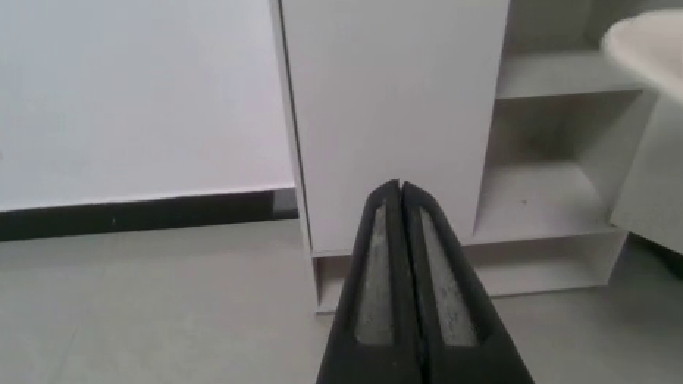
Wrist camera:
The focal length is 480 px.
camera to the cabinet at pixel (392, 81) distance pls 49.9 centimeters.
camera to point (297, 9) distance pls 44.9 centimeters.
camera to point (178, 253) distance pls 82.3 centimeters.
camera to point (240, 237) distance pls 84.6 centimeters.
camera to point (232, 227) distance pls 86.2 centimeters.
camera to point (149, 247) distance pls 83.5 centimeters.
